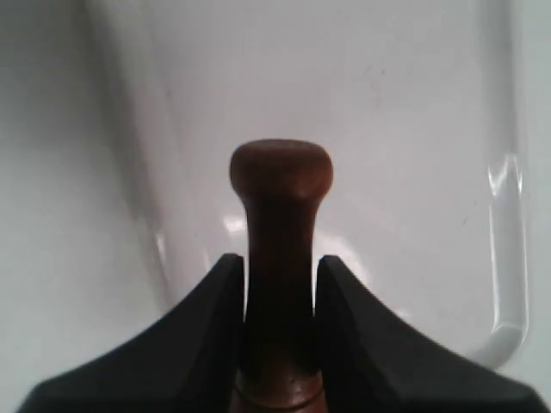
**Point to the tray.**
(387, 113)

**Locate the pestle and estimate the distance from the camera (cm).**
(280, 198), 10.6 cm

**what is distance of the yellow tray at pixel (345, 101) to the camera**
No yellow tray in view, so I can't say.

